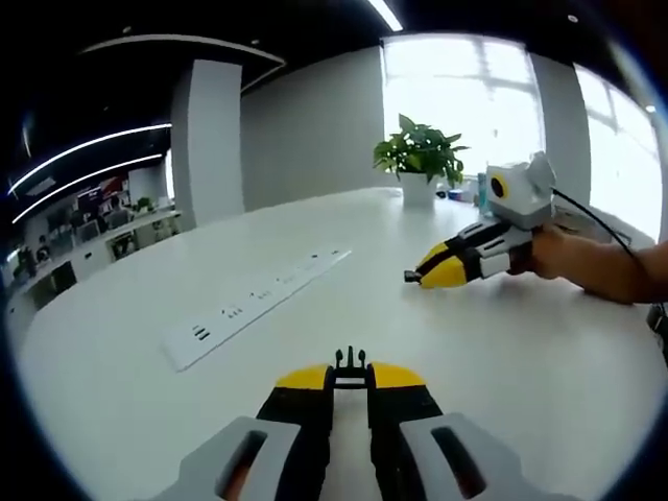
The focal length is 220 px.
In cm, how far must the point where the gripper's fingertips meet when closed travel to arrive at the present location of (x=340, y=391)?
3.5

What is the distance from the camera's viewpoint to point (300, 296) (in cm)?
23.7

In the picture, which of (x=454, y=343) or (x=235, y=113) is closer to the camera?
(x=454, y=343)

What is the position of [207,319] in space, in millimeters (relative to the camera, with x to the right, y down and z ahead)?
(-143, 60, 195)

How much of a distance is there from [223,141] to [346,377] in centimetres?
268.4

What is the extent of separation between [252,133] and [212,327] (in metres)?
3.61

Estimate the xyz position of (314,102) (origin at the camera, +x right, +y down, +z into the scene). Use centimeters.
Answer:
(-36.7, -200.8, 224.2)

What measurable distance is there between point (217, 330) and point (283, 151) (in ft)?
10.02

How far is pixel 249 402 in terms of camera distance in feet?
0.38

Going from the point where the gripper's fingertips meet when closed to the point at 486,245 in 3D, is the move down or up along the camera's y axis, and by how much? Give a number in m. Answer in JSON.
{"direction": "up", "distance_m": 0.067}

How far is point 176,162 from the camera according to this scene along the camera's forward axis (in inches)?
68.22

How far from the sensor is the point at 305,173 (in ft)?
8.74

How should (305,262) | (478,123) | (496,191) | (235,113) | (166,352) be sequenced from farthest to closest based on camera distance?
(235,113)
(478,123)
(305,262)
(496,191)
(166,352)

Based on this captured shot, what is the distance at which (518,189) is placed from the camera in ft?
0.54

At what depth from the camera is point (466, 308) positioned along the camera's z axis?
0.20 m

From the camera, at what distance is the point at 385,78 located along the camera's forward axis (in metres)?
1.82

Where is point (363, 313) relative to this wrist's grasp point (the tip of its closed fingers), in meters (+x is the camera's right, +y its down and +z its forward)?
(0.021, -0.002, 0.083)

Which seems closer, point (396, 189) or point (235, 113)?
point (396, 189)

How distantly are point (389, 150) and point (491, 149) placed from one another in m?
1.65

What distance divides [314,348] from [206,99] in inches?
109.17

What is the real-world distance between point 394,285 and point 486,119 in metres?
2.36

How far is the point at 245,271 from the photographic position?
0.30 meters

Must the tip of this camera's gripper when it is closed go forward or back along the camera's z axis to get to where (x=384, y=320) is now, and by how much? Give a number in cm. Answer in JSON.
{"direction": "forward", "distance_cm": 7.1}

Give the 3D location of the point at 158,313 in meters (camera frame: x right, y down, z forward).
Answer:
(-0.230, 0.064, 0.197)

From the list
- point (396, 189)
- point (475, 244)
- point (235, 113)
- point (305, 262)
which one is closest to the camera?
point (475, 244)

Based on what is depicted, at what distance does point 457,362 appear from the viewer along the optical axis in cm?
14.1

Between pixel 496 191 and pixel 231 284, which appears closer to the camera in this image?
pixel 496 191
